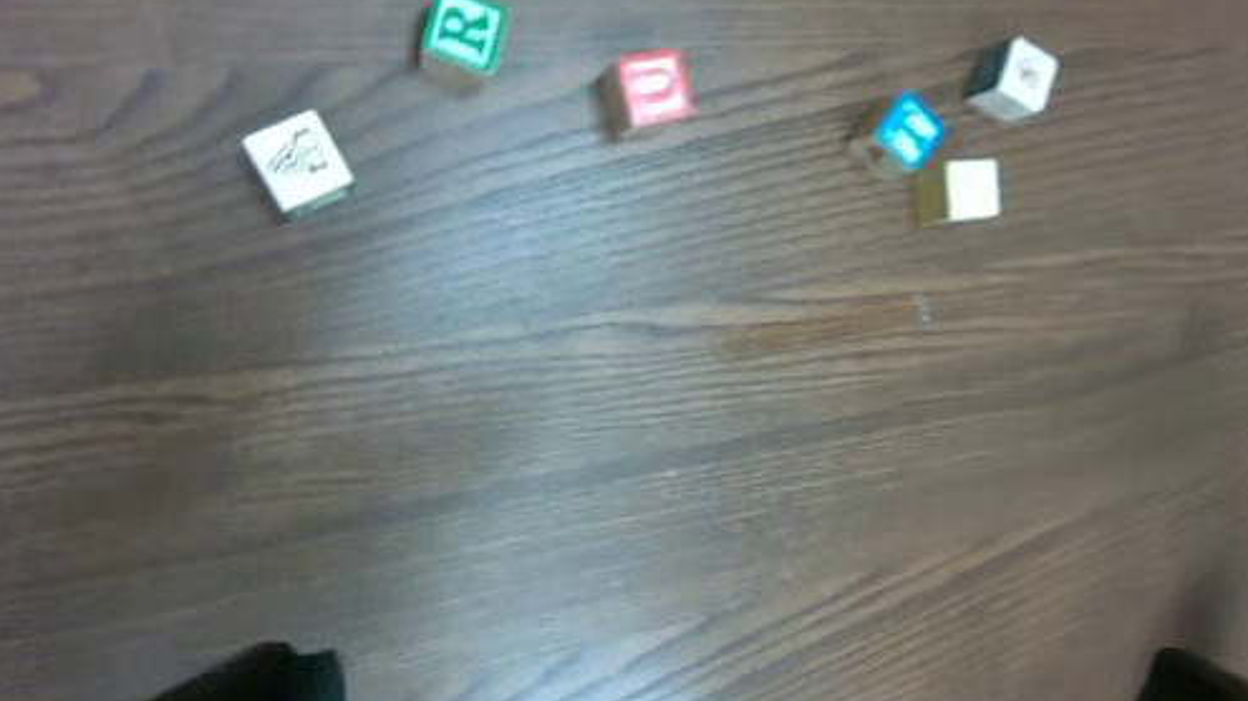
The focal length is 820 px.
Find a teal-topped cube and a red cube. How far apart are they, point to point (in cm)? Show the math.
Teal-topped cube: at (467, 18), depth ~ 33.5 cm
Red cube: at (646, 97), depth ~ 36.5 cm
Gap across the image ~ 7.5 cm
Depth gap = 36.5 - 33.5 = 3.0 cm
Straight-line distance = sqrt(gap across the image**2 + depth gap**2) = sqrt(7.5**2 + 3.0**2) = 8.1 cm
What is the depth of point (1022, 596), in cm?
51.1
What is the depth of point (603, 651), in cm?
41.6
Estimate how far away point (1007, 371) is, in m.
0.489
